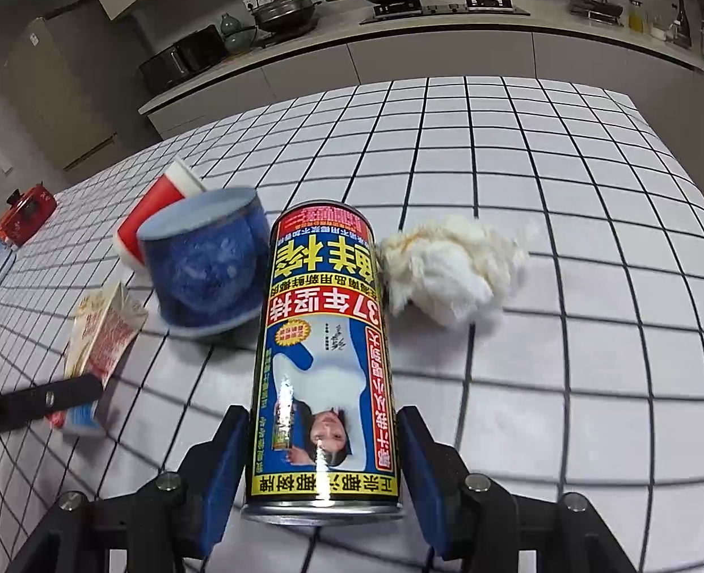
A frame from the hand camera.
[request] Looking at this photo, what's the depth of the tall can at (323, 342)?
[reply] 106 millimeters
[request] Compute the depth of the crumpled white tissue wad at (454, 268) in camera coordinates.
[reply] 127 millimeters
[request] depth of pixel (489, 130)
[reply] 262 millimeters
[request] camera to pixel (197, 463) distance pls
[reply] 76 millimeters
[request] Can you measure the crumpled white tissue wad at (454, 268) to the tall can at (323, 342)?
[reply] 57 millimeters
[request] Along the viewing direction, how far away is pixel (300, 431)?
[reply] 88 millimeters
